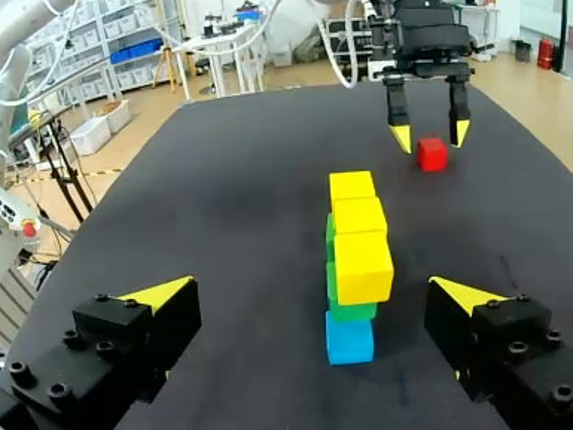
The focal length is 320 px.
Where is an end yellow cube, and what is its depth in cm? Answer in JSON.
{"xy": [354, 183], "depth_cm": 22.1}
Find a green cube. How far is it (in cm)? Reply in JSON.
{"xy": [341, 313], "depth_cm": 18.6}
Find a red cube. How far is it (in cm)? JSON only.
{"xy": [430, 149], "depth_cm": 36.9}
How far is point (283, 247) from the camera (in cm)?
29.4
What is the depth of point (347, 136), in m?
0.47
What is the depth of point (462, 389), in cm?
16.0
